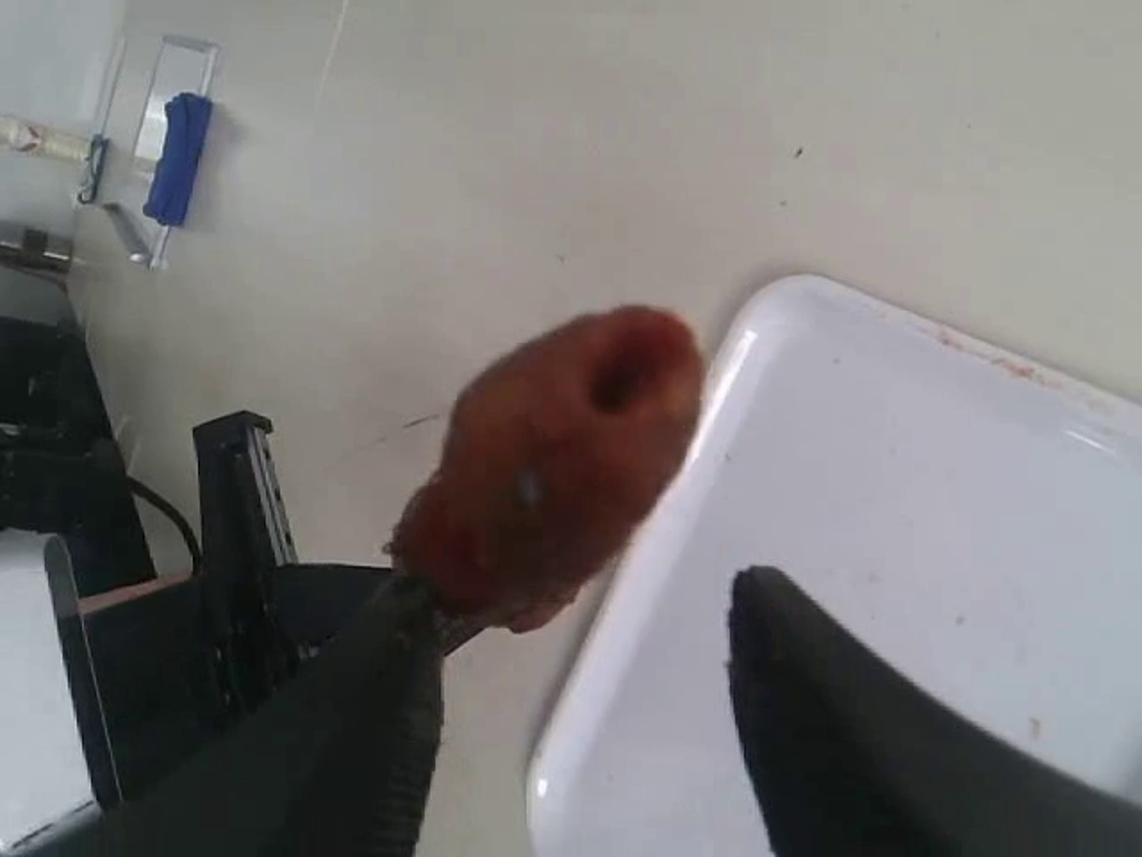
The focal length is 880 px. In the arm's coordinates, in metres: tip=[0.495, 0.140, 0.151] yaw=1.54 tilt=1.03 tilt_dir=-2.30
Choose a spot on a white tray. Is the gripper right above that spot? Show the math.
White tray: at (946, 490)
Going straight down, the gripper lands at: (1099, 628)
Error right in the image: about -0.037 m
Error up in the image: about 0.038 m
Image right, in the arm's axes = (cos(yaw), sin(yaw)) = (cos(1.54), sin(1.54)) = (0.031, 1.000)
Image up, in the arm's axes = (-sin(yaw), cos(yaw)) = (-1.000, 0.031)
Move = error right * image right + error up * image up = -0.037 * (0.031, 1.000) + 0.038 * (-1.000, 0.031) = (-0.039, -0.036) m
New position = tip + move = (0.495, 0.140) + (-0.039, -0.036) = (0.456, 0.104) m
Distance to move = sqrt((-0.039)^2 + (-0.036)^2) = 0.053 m
Lined up (within 0.02 m)? 0.053 >= 0.02, so no
